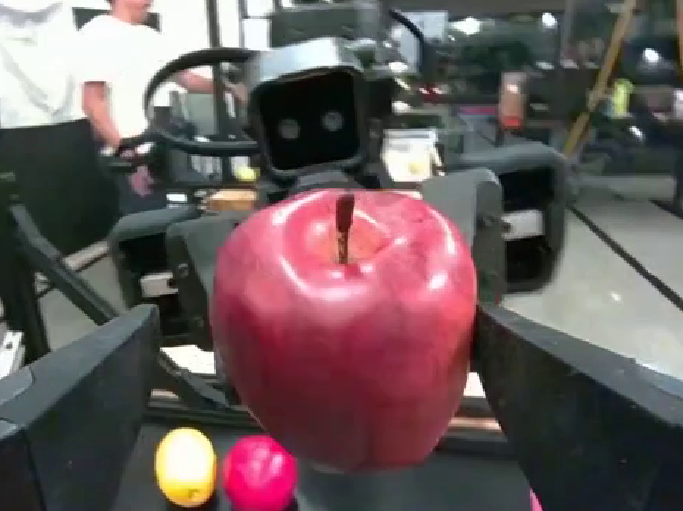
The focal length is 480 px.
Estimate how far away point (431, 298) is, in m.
0.095
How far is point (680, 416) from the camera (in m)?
0.060
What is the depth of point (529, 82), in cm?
337.4
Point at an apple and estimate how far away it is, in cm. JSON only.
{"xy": [342, 326], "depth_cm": 9.4}
